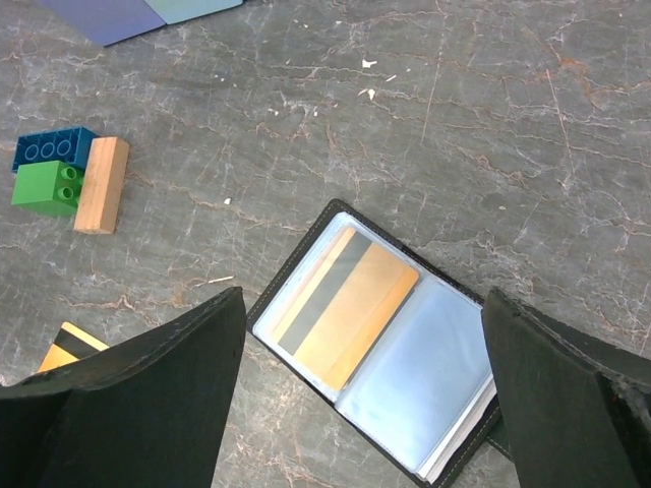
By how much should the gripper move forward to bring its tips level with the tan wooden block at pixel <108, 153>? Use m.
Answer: Around 0.186 meters forward.
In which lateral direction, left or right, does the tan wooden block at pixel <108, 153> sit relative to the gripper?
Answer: My answer: left.
